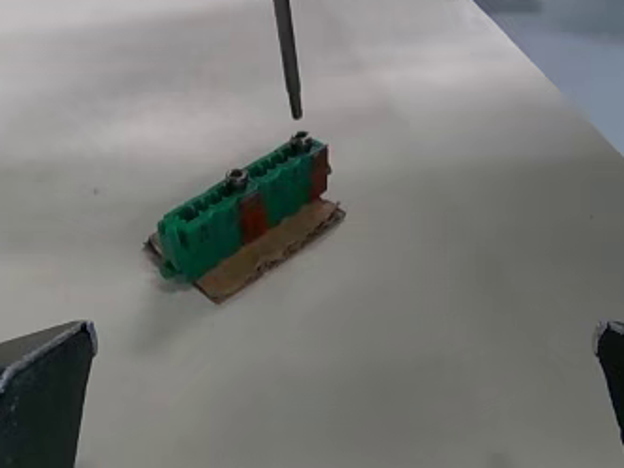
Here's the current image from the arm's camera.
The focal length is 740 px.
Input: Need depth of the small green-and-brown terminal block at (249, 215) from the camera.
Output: Looks like 163 millimetres.
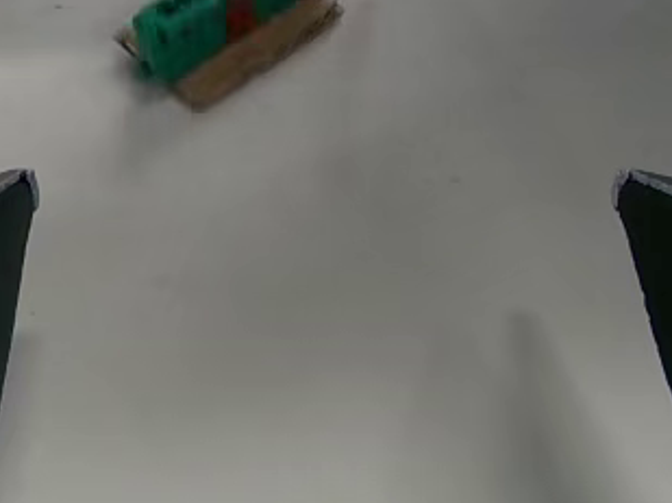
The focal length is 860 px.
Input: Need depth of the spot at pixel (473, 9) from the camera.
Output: Looks like 188 millimetres.
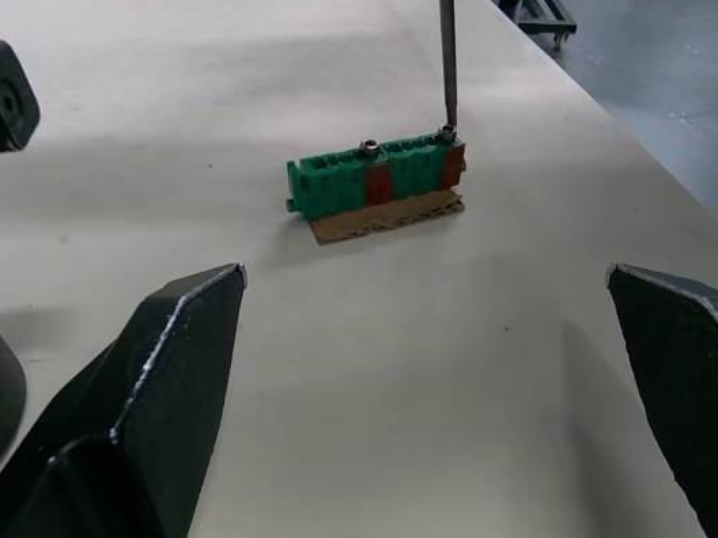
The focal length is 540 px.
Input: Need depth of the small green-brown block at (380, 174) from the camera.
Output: Looks like 139 millimetres.
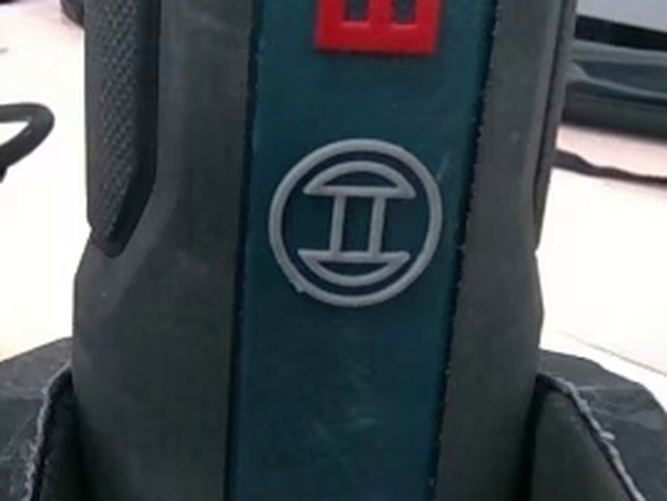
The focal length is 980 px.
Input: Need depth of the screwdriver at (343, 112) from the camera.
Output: Looks like 65 millimetres.
